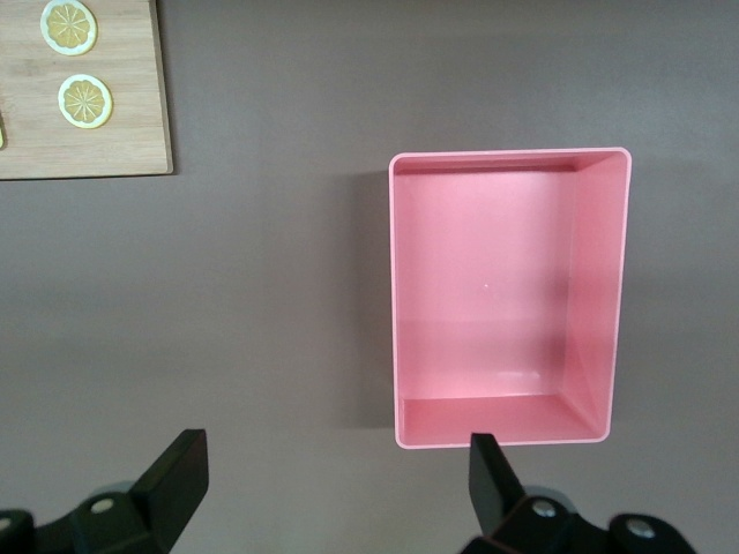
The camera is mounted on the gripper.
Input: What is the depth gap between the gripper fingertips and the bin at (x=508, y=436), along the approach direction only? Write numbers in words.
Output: Thirty-three centimetres.
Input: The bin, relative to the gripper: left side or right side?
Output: Right.
